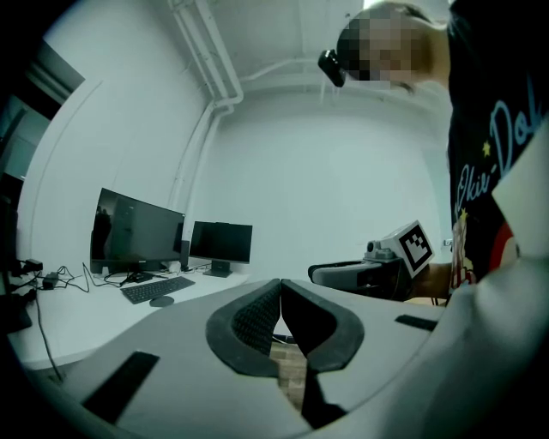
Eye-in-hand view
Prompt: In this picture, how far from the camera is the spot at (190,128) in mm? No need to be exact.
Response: 1069

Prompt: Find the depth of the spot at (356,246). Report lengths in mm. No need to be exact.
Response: 1086

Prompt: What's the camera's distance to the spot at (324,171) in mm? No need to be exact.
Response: 1261

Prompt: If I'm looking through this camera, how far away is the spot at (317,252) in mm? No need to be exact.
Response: 1128

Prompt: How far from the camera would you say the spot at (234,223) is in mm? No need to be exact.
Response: 1255

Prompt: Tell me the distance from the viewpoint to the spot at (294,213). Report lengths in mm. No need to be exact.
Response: 1221

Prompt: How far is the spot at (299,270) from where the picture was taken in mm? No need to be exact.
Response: 1119

